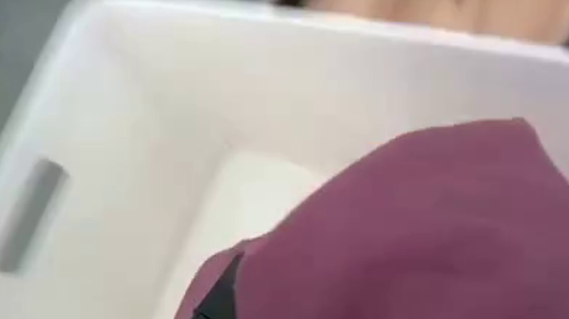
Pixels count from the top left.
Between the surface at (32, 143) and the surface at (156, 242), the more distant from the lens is the surface at (156, 242).
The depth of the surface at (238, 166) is 44.6 cm.
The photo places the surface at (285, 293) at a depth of 7.2 cm.
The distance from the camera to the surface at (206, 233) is 43.4 cm.
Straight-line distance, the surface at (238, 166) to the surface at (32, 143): 20.4 cm.
